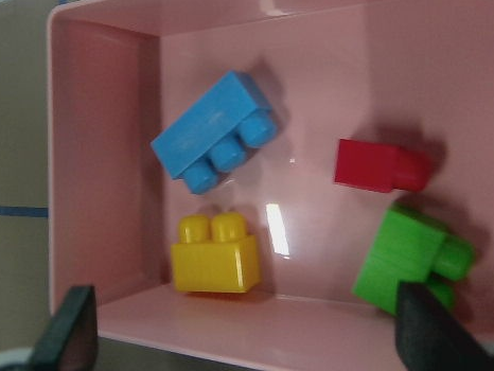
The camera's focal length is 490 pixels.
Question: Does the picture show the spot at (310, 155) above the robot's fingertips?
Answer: yes

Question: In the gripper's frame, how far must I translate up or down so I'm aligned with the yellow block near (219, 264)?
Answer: down 3.3 in

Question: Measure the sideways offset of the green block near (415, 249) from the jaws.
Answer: right 4.7 in

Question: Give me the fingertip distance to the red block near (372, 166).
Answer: 7.9 in

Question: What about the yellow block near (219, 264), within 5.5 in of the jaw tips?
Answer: no

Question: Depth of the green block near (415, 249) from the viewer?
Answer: 12.3 in

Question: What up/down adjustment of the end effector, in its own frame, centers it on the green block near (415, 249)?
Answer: down 1.7 in

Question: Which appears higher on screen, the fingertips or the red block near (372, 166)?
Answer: the red block near (372, 166)

